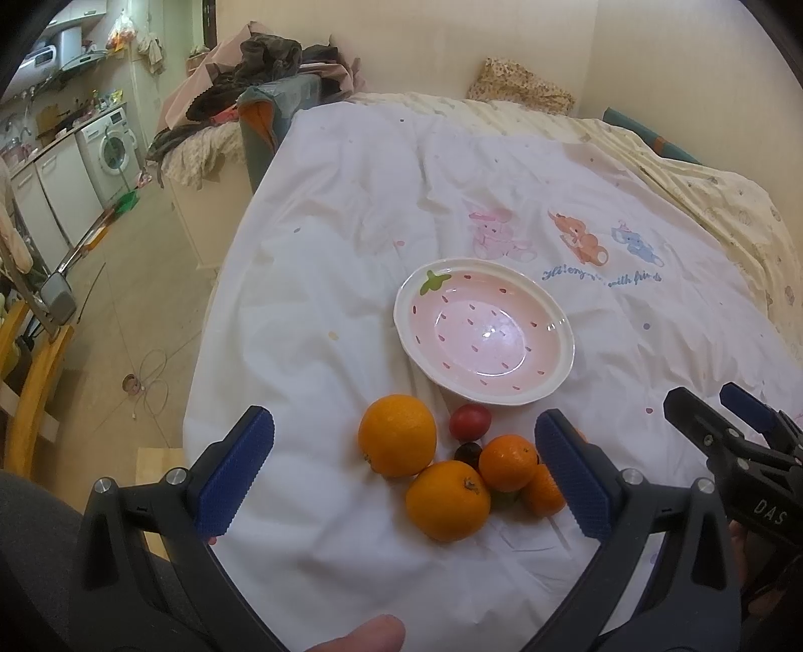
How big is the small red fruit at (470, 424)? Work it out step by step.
Actual size ~ 3.2 cm
Opposite edges: (470, 403), (470, 441)
Size in pixels = 441 - 403 = 38 px
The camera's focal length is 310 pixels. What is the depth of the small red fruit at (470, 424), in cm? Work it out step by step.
Depth = focal length * actual size / size in pixels = 310 * 3.2 / 38 = 26.1 cm
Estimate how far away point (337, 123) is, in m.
0.55
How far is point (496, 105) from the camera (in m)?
1.00
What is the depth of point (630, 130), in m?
0.96
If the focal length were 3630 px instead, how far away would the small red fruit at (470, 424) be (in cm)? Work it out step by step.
Depth = focal length * actual size / size in pixels = 3630 * 3.2 / 38 = 305.7 cm
